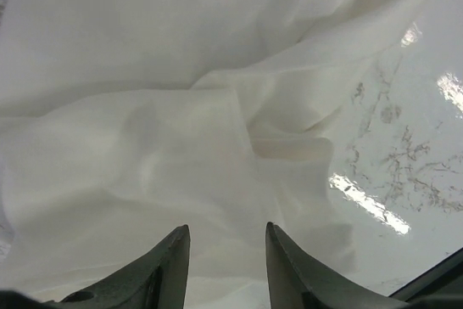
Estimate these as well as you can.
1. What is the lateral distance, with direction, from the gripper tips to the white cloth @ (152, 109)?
left by 1.7 inches
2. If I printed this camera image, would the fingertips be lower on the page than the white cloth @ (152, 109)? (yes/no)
yes
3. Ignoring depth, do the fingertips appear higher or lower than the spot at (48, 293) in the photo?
higher
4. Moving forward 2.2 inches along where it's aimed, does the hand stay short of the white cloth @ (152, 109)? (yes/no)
yes
